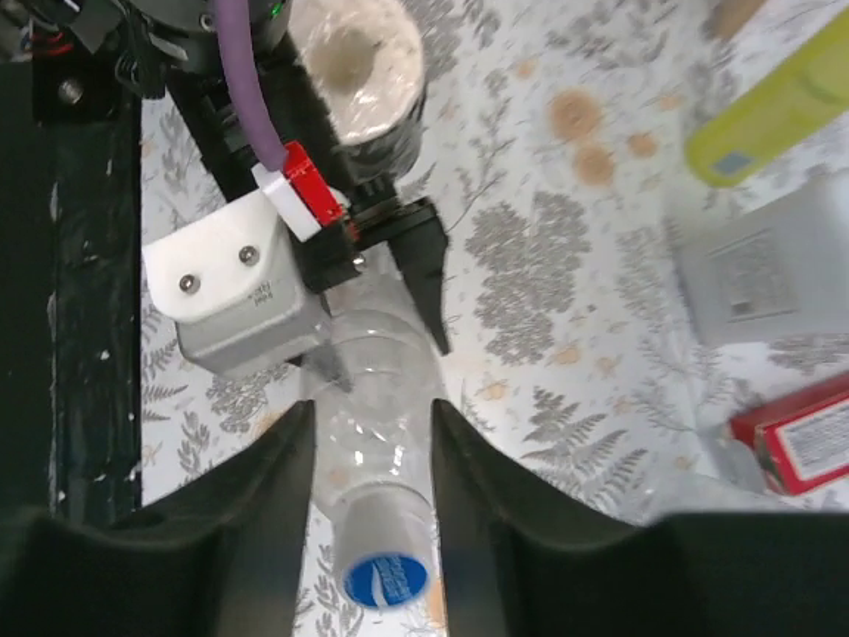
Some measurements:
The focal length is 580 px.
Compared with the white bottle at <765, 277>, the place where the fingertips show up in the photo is lower.
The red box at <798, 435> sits 35.0 centimeters from the gripper's fingertips.
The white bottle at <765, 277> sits 28.2 centimeters from the gripper's fingertips.
